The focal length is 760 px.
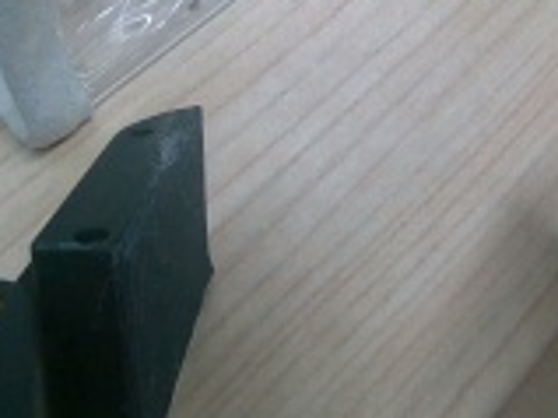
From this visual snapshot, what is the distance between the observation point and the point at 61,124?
0.12m

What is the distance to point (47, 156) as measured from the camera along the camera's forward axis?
0.387ft

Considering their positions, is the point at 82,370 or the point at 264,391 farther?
the point at 264,391

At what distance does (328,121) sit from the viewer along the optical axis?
0.12 metres

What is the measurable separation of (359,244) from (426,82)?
0.098 feet

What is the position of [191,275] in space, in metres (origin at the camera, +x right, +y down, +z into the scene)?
(-0.010, 0.007, 0.089)

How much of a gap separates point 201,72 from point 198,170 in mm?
36

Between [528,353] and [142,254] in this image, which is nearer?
[142,254]

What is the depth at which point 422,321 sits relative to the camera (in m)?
0.10

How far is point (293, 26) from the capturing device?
4.95 inches

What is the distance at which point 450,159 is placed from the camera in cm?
11.4

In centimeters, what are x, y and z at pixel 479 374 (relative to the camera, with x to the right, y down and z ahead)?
(2.7, 2.2, 10.1)

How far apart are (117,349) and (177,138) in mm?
26

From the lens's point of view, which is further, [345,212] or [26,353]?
[345,212]

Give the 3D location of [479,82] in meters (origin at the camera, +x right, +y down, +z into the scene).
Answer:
(0.032, -0.020, 0.119)

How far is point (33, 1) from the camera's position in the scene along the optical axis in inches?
3.81

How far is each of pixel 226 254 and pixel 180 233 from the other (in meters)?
0.03

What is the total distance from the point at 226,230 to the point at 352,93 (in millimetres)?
30

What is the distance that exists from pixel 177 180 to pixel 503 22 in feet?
0.23

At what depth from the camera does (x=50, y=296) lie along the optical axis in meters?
0.07

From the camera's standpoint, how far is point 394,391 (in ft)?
0.33
